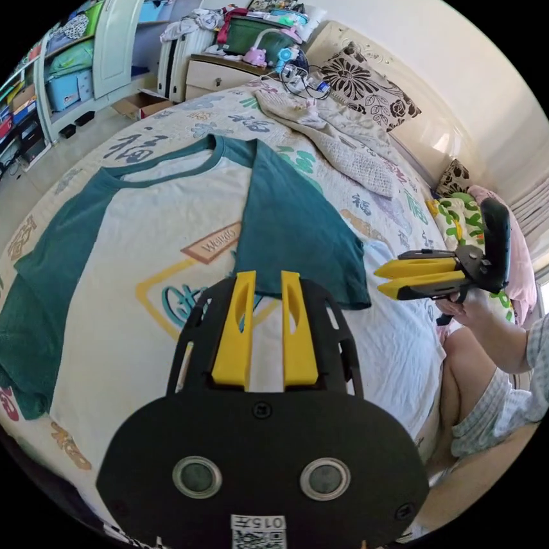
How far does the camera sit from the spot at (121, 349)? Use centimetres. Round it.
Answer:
roughly 14 centimetres
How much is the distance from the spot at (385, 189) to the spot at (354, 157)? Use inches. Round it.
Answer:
roughly 5 inches
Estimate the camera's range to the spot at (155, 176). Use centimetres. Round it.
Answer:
roughly 21 centimetres
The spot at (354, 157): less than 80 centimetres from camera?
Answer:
yep
